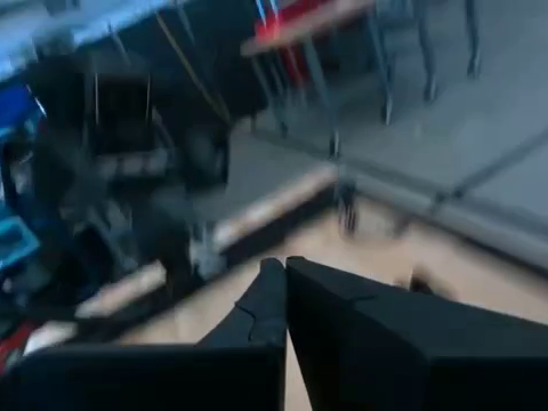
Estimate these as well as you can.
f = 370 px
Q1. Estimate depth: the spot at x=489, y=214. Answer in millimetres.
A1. 1822

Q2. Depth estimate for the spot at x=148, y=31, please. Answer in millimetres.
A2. 3186

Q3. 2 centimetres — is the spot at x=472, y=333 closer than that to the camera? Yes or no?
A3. no

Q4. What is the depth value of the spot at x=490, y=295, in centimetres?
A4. 43.4

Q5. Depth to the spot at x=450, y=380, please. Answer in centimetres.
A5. 4.6

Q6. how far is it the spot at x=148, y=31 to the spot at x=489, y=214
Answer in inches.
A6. 117.1

